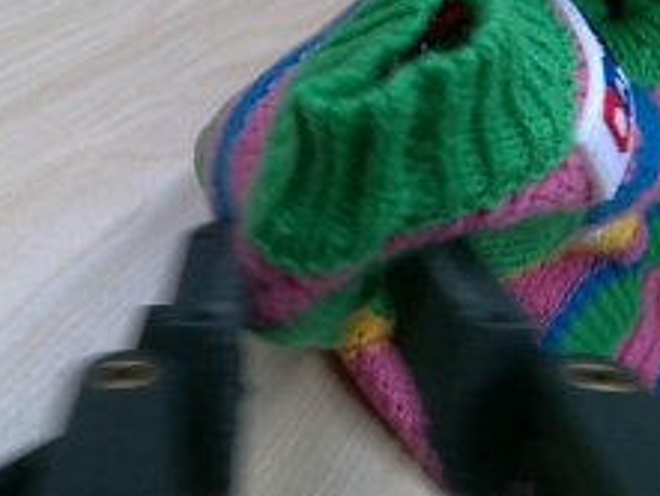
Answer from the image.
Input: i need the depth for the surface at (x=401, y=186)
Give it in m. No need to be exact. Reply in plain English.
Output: From where the picture was taken, the surface at (x=401, y=186) is about 0.08 m away.
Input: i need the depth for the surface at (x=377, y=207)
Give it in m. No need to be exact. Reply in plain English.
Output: From where the picture was taken, the surface at (x=377, y=207) is about 0.08 m away.
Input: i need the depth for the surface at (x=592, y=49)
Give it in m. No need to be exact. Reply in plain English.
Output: From where the picture was taken, the surface at (x=592, y=49) is about 0.09 m away.
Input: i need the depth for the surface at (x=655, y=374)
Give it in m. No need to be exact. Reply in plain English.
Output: From where the picture was taken, the surface at (x=655, y=374) is about 0.21 m away.
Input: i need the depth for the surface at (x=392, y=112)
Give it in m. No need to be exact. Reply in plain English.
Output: From where the picture was taken, the surface at (x=392, y=112) is about 0.07 m away.
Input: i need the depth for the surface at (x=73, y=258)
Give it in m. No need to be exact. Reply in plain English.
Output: From where the picture was taken, the surface at (x=73, y=258) is about 0.17 m away.
